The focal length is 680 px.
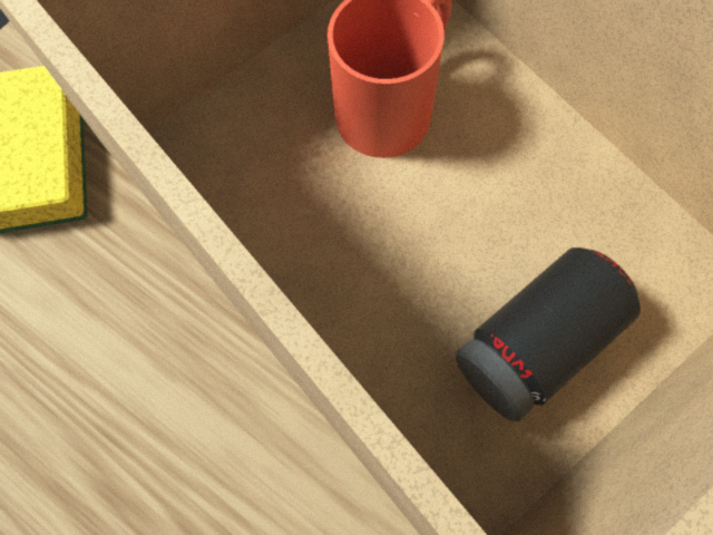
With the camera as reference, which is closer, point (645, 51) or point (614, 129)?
point (645, 51)

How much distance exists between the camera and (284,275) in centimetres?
47.4

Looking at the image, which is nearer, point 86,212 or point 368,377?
point 368,377

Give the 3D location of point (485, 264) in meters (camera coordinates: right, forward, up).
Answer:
(0.090, 0.474, 0.002)

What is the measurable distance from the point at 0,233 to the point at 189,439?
20.8 centimetres

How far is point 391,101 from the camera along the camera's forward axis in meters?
0.431

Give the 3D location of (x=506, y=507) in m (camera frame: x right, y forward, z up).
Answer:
(0.093, 0.422, -0.149)

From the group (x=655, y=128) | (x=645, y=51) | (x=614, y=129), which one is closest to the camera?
(x=645, y=51)

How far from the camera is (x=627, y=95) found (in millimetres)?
455

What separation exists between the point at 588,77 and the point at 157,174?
336mm

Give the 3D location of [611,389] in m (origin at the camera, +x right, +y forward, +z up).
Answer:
(0.167, 0.444, -0.080)

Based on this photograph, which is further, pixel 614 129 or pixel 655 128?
pixel 614 129

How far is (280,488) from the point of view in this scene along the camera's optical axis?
43.1 centimetres

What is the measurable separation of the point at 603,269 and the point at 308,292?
7.59 inches

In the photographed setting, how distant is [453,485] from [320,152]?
0.826ft

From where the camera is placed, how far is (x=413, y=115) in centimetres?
45.7

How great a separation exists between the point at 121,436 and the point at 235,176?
0.197 meters

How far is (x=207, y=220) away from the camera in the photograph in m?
0.253

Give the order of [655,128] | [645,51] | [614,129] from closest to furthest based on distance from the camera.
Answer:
1. [645,51]
2. [655,128]
3. [614,129]

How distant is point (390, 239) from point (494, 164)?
0.097 metres

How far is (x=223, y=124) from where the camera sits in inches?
20.21

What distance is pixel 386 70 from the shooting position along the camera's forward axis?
1.692ft

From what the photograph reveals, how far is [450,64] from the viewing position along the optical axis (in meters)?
0.527
